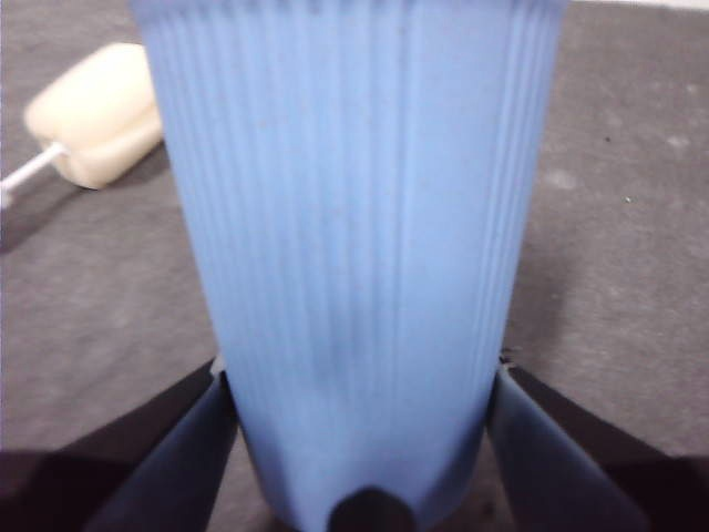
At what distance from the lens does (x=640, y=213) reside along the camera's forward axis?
258 millimetres

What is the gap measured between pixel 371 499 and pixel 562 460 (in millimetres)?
37

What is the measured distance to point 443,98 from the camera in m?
0.06

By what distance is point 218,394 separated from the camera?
0.11 meters

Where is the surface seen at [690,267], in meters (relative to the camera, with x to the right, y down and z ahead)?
(0.148, 0.001, 0.227)

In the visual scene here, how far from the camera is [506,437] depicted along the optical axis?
11.1 centimetres

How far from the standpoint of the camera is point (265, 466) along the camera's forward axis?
10.5 centimetres

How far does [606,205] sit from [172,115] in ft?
0.81

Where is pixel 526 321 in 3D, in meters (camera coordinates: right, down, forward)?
(0.067, 0.024, 0.205)

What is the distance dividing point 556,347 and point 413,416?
0.406ft

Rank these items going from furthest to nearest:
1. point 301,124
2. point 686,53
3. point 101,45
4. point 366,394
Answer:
point 101,45 > point 686,53 > point 366,394 > point 301,124

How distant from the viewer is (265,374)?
0.09 metres

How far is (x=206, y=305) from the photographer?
214mm

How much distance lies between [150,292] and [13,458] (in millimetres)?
171

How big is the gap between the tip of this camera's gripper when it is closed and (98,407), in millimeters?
106

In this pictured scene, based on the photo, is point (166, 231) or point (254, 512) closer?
point (254, 512)

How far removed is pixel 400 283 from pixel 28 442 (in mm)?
159

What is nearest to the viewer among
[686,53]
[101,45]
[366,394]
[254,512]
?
[366,394]

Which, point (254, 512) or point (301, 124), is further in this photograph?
point (254, 512)

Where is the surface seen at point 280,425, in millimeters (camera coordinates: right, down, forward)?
(-15, 30, 93)

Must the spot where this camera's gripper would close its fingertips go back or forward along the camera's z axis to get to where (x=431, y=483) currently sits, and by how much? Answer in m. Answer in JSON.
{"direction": "back", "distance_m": 0.031}

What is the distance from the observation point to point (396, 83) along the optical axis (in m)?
0.06

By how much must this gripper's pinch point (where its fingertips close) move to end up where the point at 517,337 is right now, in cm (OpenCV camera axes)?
(6.2, 0.3, 6.5)

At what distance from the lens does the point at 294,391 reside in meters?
0.09

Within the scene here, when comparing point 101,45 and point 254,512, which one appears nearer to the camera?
point 254,512

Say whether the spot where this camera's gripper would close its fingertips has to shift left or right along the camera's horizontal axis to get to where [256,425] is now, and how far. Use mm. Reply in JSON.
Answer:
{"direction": "left", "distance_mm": 21}

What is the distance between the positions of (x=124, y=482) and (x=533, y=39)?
0.09 meters
